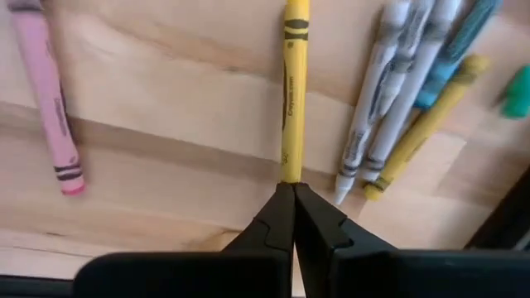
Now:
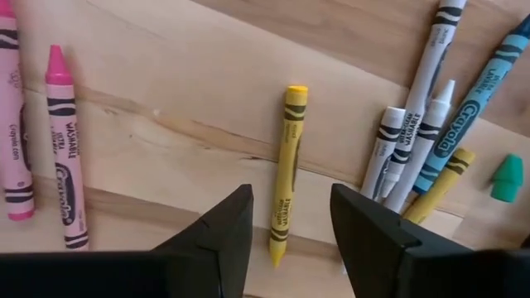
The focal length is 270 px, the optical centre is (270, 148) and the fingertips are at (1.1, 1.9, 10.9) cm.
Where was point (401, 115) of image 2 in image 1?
[404, 9]
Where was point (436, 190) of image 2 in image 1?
[440, 108]
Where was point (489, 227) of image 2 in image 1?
[497, 151]
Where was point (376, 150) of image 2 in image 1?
[373, 56]
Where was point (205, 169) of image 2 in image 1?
[177, 84]
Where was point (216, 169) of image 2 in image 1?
[190, 85]
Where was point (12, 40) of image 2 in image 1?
out of view
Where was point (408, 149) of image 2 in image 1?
[411, 54]
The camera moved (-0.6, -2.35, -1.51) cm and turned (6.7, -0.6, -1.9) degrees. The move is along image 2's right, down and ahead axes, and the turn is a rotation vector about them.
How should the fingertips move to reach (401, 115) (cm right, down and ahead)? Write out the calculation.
Same point in image 1: (404, 9)
Lens distortion: small
Without the rotation = (404, 9) rotated by (-6.7, 0.6, 1.9) degrees = (405, 50)
Disparity in y = 50 - 115 = -65 px
Pixels from centre = 50 - 148 = -98 px
Depth = (focal length · move down - pixels from centre · move ahead) / disparity = (270 · (-2.35) - (-98) · (-1.51)) / (-65) = (-634.5 - 147.98) / (-65) = -782.48 / (-65) = 12.0 cm
Right of the camera = (x - centre x) · depth / focal length = (401 - 270) · 12.0 / 270 = 5.8 cm
Down from the camera = (y - centre y) · depth / focal length = (115 - 148) · 12.0 / 270 = -1.5 cm
From the fingertips = (right, down, depth) - fingertips = (5.8, -1.5, 12.0) - (1.1, 1.9, 10.9) = (4.7, -3.4, 1.1) cm
Between the fingers? no
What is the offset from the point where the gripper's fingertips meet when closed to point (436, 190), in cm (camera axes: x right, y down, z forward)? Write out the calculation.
Same point in image 1: (440, 108)
Lens distortion: small
Without the rotation = (440, 108) rotated by (-6.7, 0.6, 1.9) degrees = (443, 145)
Disparity in y = 145 - 190 = -45 px
Pixels from centre = 145 - 148 = -3 px
Depth = (focal length · move down - pixels from centre · move ahead) / disparity = (270 · (-2.35) - (-3) · (-1.51)) / (-45) = (-634.5 - 4.53) / (-45) = -639.03 / (-45) = 14.2 cm
Right of the camera = (x - centre x) · depth / focal length = (436 - 270) · 14.2 / 270 = 8.7 cm
Down from the camera = (y - centre y) · depth / focal length = (190 - 148) · 14.2 / 270 = 2.2 cm
From the fingertips = (right, down, depth) - fingertips = (8.7, 2.2, 14.2) - (1.1, 1.9, 10.9) = (7.6, 0.3, 3.3) cm
Between the fingers? no
